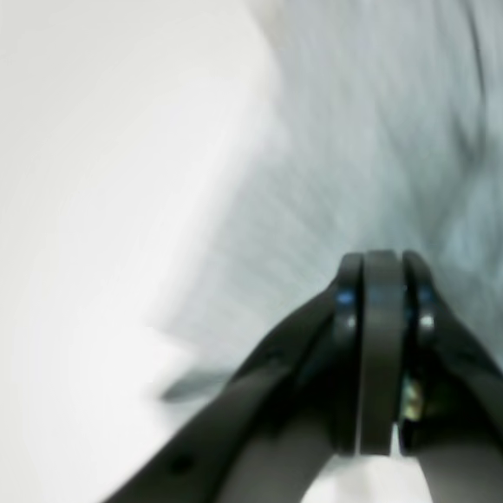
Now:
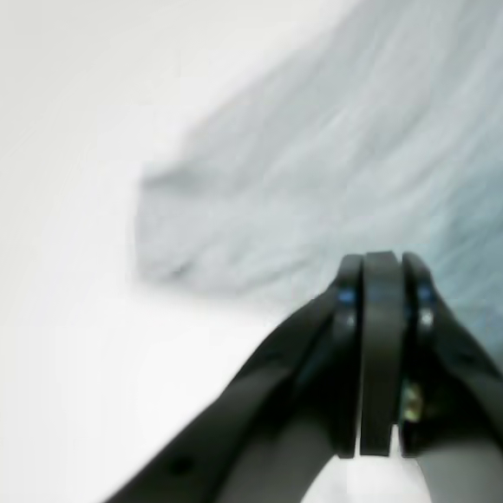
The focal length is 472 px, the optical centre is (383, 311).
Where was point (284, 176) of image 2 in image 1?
[237, 261]
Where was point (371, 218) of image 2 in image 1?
hidden
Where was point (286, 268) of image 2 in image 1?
hidden
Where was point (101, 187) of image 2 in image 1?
[5, 294]
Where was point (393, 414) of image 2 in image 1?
on the gripper
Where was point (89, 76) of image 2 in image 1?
out of view
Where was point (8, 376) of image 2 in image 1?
out of view
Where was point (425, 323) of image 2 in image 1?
on the gripper
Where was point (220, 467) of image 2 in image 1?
on the gripper
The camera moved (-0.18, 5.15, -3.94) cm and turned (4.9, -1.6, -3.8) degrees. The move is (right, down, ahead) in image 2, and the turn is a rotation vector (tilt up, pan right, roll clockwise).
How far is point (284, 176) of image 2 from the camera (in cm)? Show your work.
Match in image 1: (237, 261)
Lens distortion: small
With the camera's turn undone = (237, 261) rotated by (-4.9, 1.6, 3.8) degrees = (254, 293)
Parallax in y = 293 - 176 = 117 px
Pixels from centre = 293 - 311 = -18 px
Depth = (focal length * move down - pixels from centre * move ahead) / parallax = (472 * 5.15 - (-18) * (-3.94)) / 117 = (2430.8 - 70.92) / 117 = 2359.88 / 117 = 20.2 cm
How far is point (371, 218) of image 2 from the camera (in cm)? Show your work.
Match in image 1: hidden, so can't triangulate
Depth: about 20.3 cm
